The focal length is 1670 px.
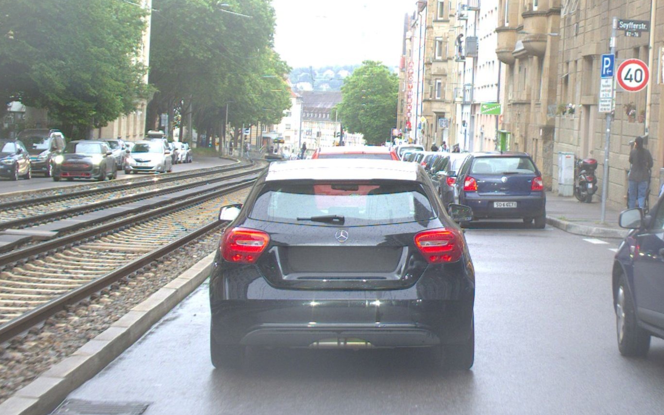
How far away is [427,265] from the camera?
34.4 feet

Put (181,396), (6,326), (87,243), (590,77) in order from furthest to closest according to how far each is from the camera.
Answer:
(590,77) → (87,243) → (6,326) → (181,396)

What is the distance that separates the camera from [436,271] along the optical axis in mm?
10463

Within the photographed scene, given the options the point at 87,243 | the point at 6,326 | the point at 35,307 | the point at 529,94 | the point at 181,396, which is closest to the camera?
the point at 181,396

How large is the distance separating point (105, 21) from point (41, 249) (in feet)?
172

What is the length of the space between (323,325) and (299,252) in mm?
486

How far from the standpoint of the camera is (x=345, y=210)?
34.3ft

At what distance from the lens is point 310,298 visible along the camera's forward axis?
34.4 ft

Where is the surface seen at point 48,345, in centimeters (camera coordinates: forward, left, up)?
(1238, 209, -101)

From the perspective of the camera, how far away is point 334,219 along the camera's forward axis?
10.4m

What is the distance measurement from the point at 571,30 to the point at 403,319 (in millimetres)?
46114

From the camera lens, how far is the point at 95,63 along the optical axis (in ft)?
238

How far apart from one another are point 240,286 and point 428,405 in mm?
1460

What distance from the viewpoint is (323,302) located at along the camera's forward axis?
1040 cm

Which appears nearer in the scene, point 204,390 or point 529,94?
point 204,390

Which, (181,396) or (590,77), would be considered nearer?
(181,396)

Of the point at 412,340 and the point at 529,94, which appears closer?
the point at 412,340

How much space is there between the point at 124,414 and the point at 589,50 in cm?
4391

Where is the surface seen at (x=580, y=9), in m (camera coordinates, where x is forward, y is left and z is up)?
(54.38, -8.14, 6.47)

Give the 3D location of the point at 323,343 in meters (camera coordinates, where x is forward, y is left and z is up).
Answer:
(10.37, 0.05, -0.84)

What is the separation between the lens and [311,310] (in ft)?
34.1

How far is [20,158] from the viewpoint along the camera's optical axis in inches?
2242

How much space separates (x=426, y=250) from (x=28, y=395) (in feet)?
8.77
